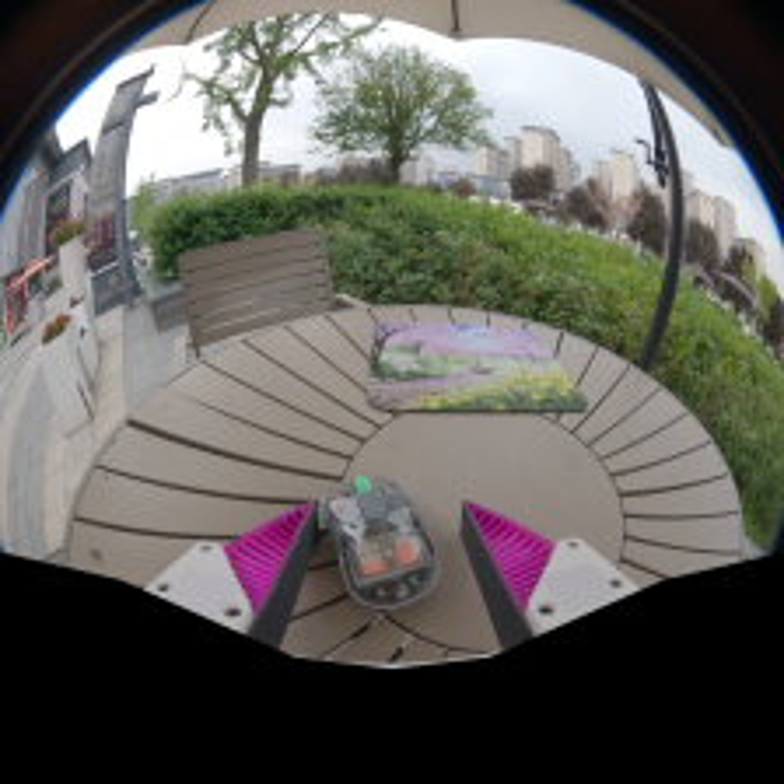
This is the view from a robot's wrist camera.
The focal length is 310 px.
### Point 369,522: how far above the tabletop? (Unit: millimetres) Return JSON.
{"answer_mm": 45}

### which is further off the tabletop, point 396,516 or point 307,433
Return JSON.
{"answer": "point 396,516"}

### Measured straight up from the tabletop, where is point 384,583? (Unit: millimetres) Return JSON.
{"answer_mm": 35}

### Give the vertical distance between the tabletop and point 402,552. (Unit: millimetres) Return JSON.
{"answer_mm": 44}

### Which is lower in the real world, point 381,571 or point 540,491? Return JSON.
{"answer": "point 540,491"}

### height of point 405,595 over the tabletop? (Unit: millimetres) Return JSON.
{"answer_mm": 25}

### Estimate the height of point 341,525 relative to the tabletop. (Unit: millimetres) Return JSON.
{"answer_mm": 43}

